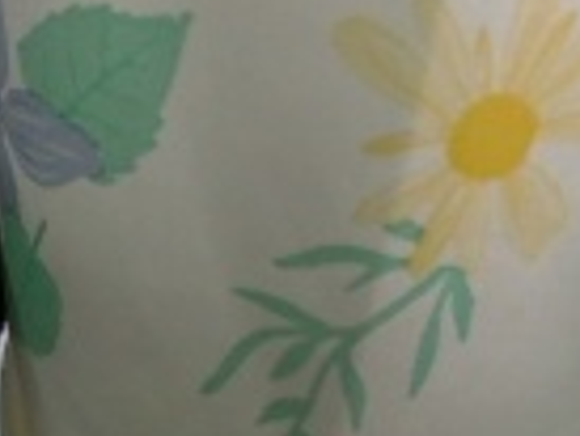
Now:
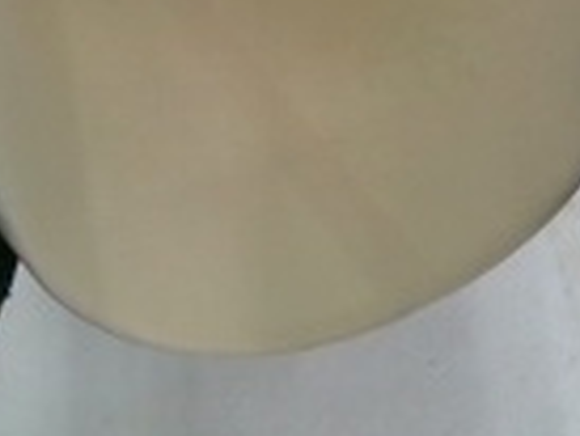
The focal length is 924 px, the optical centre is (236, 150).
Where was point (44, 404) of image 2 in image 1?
out of view
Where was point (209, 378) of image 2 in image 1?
out of view
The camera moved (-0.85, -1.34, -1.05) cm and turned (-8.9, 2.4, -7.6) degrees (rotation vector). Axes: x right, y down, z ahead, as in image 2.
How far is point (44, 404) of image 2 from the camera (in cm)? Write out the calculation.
Match in image 1: out of view, so can't triangulate
Depth by eye ≈ 17.7 cm
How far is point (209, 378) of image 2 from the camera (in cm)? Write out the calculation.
Match in image 1: out of view, so can't triangulate
Depth by eye ≈ 18.2 cm
